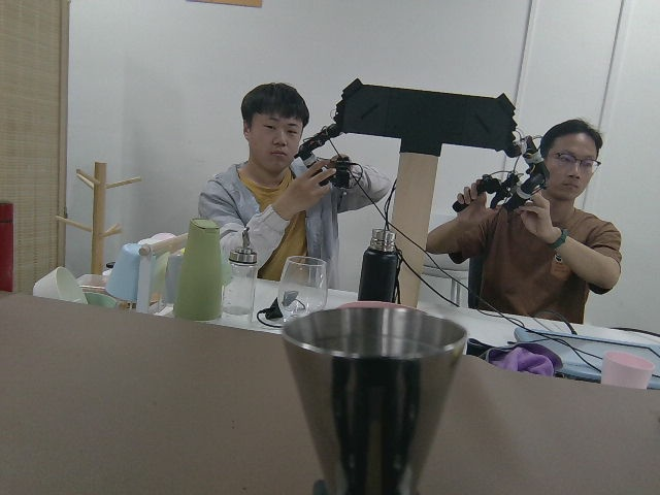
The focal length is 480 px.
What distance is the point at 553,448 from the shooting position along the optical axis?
1.491 ft

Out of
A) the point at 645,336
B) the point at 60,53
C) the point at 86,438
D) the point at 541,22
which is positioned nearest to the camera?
the point at 86,438

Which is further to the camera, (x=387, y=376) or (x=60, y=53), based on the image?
(x=60, y=53)

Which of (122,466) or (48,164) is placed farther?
(48,164)

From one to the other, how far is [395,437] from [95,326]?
1.893ft

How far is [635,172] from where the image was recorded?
238.4cm

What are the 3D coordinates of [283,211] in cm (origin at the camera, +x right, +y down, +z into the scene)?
(-12.6, -10.1, 126.8)

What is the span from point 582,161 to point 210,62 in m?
1.829

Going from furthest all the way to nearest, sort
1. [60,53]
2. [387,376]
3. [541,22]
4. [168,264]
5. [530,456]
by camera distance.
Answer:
[541,22] > [60,53] > [168,264] > [530,456] > [387,376]

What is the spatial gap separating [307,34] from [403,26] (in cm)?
47.8

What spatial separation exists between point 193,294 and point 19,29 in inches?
54.33

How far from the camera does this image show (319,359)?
142 mm

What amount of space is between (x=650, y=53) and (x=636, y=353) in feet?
6.452

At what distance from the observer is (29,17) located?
1.559 metres

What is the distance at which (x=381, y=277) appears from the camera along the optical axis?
94.2 centimetres

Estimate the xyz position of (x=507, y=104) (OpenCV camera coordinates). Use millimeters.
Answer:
(422, -347, 1142)

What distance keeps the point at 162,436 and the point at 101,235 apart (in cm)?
78.1

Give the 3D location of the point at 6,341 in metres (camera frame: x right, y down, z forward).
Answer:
(-0.365, 0.103, 0.537)

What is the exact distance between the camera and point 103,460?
360 millimetres

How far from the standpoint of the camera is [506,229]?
1.617 meters

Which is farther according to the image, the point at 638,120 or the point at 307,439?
the point at 638,120

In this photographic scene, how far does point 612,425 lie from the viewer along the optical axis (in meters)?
0.513

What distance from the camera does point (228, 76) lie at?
2.462m
